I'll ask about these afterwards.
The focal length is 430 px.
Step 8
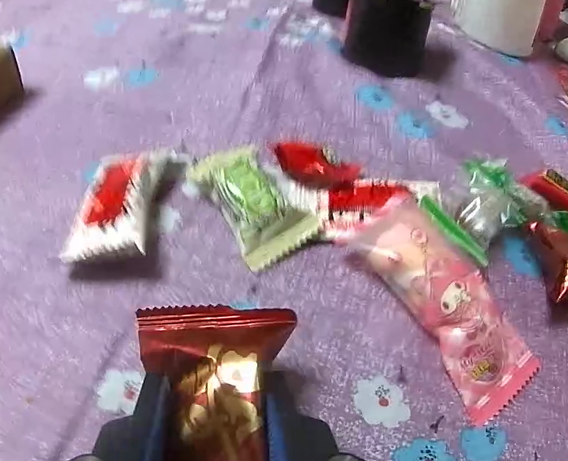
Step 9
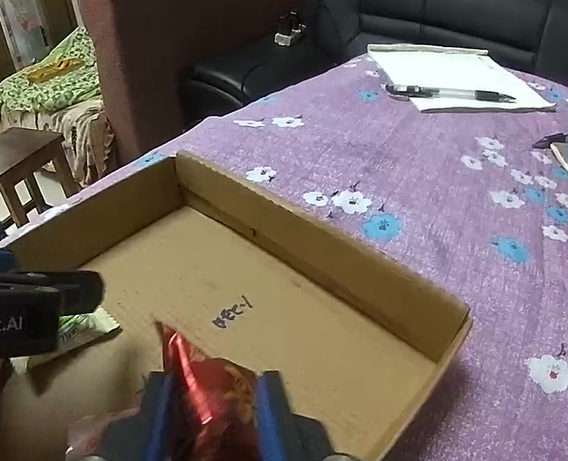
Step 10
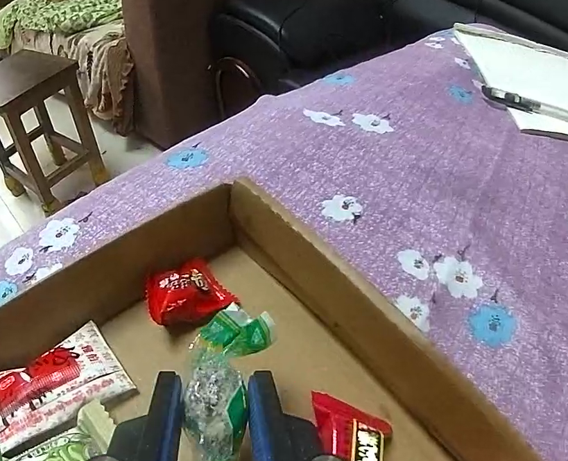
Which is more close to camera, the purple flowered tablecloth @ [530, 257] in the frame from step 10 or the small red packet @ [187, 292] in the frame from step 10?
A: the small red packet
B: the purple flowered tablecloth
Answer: A: the small red packet
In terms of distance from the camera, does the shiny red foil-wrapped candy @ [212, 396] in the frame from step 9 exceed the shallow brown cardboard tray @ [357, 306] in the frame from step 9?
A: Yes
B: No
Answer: B: No
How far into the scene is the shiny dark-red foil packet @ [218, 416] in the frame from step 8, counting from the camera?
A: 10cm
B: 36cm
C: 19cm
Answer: A: 10cm
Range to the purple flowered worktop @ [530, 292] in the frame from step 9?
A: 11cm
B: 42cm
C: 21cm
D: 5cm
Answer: C: 21cm
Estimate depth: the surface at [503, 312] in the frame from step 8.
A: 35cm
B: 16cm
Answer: B: 16cm
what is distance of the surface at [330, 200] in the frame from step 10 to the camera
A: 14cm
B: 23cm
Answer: B: 23cm
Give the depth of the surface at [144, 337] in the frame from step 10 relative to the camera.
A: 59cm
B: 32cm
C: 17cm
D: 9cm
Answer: C: 17cm
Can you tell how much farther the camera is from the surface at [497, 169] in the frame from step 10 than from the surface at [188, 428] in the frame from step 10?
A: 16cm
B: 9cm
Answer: A: 16cm
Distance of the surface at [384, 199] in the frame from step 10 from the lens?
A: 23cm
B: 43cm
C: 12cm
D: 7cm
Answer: A: 23cm
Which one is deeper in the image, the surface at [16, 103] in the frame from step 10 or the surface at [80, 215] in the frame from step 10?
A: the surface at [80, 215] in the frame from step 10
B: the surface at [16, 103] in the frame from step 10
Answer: B: the surface at [16, 103] in the frame from step 10
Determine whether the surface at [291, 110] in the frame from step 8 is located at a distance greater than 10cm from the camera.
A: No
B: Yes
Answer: B: Yes
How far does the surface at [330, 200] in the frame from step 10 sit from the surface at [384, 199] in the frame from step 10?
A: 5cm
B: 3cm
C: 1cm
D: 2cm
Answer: B: 3cm
